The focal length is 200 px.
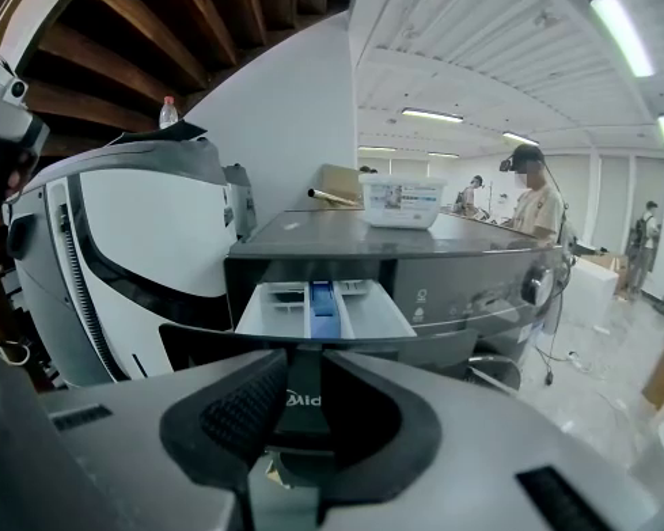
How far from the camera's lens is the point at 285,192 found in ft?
4.95

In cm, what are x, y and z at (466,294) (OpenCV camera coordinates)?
(18.1, 4.0, 25.3)

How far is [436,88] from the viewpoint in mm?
2393

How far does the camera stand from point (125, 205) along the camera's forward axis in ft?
0.89

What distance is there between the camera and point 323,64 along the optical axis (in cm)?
118.3

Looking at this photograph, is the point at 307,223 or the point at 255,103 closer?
the point at 307,223

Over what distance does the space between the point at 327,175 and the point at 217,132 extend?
3.040 feet

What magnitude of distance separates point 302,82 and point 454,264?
5.712ft

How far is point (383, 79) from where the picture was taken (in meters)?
2.27

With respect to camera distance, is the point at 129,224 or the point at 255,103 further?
the point at 255,103

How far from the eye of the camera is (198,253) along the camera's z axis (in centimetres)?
40.0

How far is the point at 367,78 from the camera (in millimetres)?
2256

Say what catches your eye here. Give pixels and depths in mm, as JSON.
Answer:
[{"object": "washing machine", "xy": [441, 264], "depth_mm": 236}, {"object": "detergent drawer", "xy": [312, 310], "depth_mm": 201}]

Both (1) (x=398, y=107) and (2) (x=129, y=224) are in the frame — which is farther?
(1) (x=398, y=107)

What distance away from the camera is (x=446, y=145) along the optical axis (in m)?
4.22

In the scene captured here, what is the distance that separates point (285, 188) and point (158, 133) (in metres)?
1.17

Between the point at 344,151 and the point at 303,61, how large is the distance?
0.80 meters

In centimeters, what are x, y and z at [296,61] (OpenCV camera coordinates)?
(-22.8, -156.4, 113.2)
